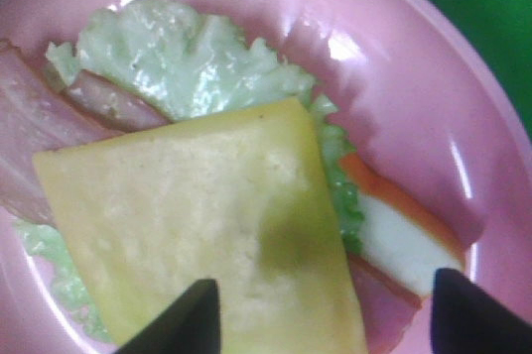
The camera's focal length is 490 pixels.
in my own camera frame should I move up or down so I'm pointing straight at the cheese located at x=216, y=196
Use a full sentence.
To point right at the cheese located at x=216, y=196, the image-frame shift for the gripper is up.

in my own camera frame should I move up or down so I'm pointing straight at the plate located at x=427, y=114
Use a full sentence.
To point right at the plate located at x=427, y=114, the image-frame shift for the gripper is up.

in my own camera frame should I move up or down so I'm pointing straight at the bacon strip located at x=38, y=122
Use a full sentence.
To point right at the bacon strip located at x=38, y=122, the image-frame shift for the gripper is up.

